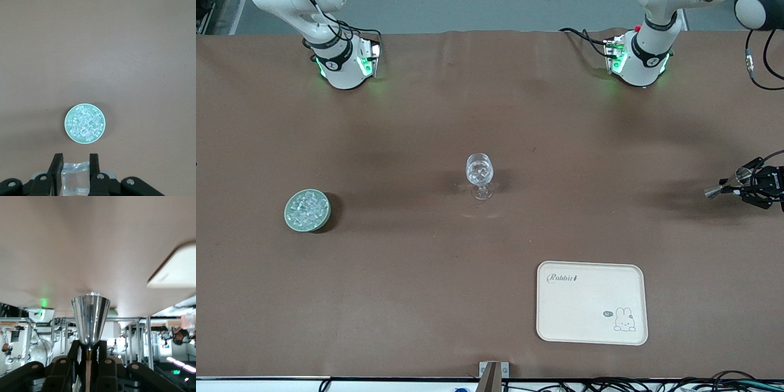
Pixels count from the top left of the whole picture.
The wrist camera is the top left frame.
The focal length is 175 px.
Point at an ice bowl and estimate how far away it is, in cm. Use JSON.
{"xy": [85, 123], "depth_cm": 58.4}
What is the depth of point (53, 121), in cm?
62.2
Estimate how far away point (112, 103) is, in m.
0.619
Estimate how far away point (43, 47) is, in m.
0.600
